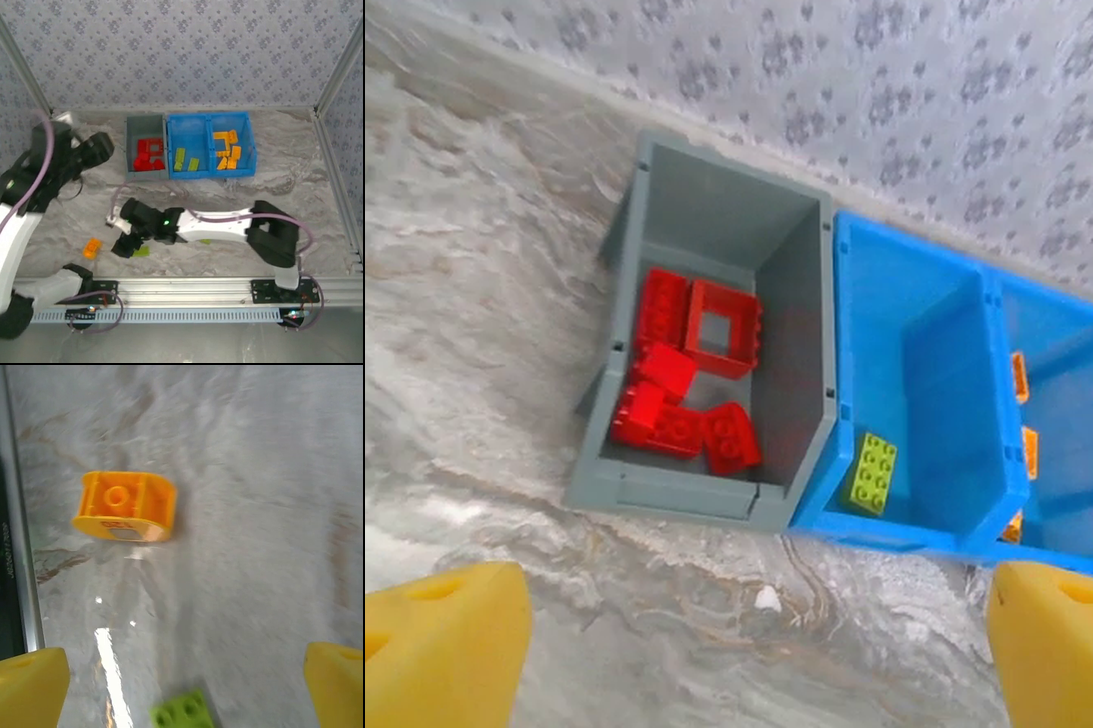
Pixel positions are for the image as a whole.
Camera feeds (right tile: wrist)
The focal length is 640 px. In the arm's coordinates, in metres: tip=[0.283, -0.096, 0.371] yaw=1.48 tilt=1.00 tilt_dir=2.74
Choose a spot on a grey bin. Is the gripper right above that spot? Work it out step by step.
Grey bin: pixel (689, 495)
Where the gripper would land: (502, 665)
Error right in the picture ~ 0.094 m
Error up in the picture ~ 0.102 m
Picture right, in the arm's axes = (cos(yaw), sin(yaw)) = (cos(1.48), sin(1.48)) = (0.091, 0.996)
Picture up, in the arm's axes = (-sin(yaw), cos(yaw)) = (-0.996, 0.091)
Move = error right * picture right + error up * picture up = 0.094 * (0.091, 0.996) + 0.102 * (-0.996, 0.091) = (-0.093, 0.103) m
Target = tip + move = (0.283, -0.096) + (-0.093, 0.103) = (0.190, 0.007) m
Length of the move = sqrt((-0.093)**2 + 0.103**2) = 0.139 m
Lined up (within 0.02 m)? 0.139 >= 0.02, so no
